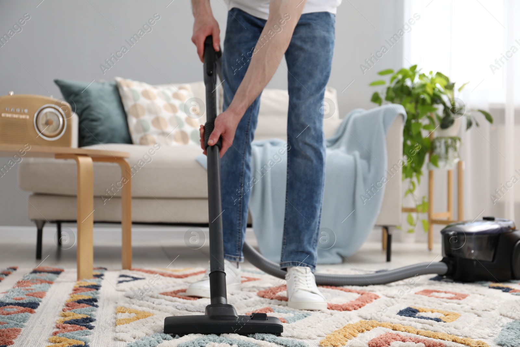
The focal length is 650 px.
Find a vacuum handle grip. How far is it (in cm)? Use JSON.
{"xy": [210, 90], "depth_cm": 187.3}
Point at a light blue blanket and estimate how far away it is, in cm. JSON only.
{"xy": [340, 185], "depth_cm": 289.1}
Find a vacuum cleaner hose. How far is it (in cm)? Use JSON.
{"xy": [348, 278], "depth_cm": 221.9}
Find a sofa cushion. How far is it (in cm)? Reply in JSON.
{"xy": [107, 176], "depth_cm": 280.7}
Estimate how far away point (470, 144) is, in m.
3.714
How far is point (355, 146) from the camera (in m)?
3.093
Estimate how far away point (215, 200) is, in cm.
173.1
